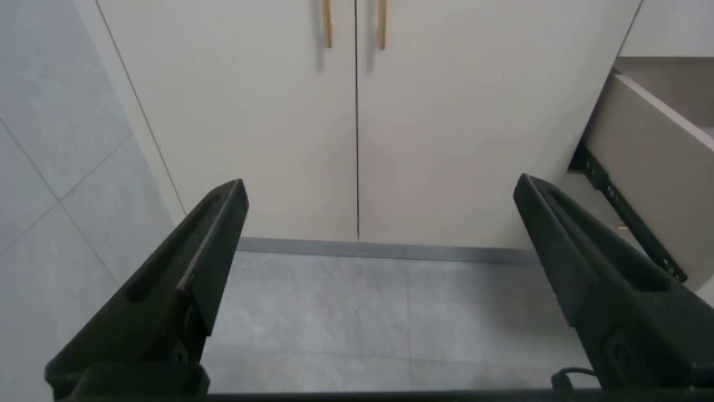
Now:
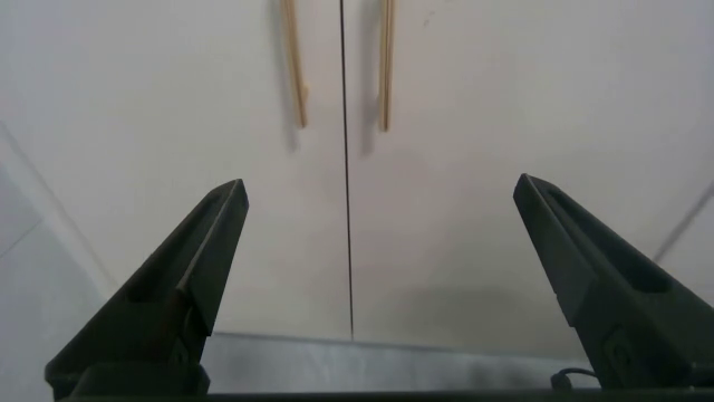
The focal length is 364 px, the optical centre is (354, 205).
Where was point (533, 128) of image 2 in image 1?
[479, 50]
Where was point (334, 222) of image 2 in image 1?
[346, 129]
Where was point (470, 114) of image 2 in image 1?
[437, 40]
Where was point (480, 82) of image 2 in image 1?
[442, 16]
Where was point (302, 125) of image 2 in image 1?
[328, 46]
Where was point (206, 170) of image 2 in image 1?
[260, 85]
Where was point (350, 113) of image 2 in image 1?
[359, 40]
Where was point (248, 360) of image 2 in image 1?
[273, 268]
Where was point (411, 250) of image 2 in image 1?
[401, 153]
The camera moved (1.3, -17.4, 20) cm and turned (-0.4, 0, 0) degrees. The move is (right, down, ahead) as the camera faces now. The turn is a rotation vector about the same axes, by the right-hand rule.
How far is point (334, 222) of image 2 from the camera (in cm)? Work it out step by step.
Same point in image 1: (346, 129)
Lens distortion: small
Without the rotation = (346, 129) rotated by (0.4, 0, 0) degrees = (346, 126)
Disparity in y = 126 - 222 = -96 px
Pixels from centre = 126 - 205 = -79 px
Depth = (focal length × move down - pixels from centre × move ahead) / disparity = (364 × (-17.4) - (-79) × 20) / (-96) = (-6333.6 - (-1580)) / (-96) = -4753.6 / (-96) = 49.5 cm
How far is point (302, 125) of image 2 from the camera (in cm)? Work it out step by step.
Same point in image 1: (328, 46)
Lens distortion: small
Without the rotation = (328, 46) rotated by (0.4, 0, 0) degrees = (328, 43)
Disparity in y = 43 - 125 = -82 px
Pixels from centre = 43 - 205 = -162 px
Depth = (focal length × move down - pixels from centre × move ahead) / disparity = (364 × (-17.4) - (-162) × 20) / (-82) = (-6333.6 - (-3240)) / (-82) = -3093.6 / (-82) = 37.7 cm
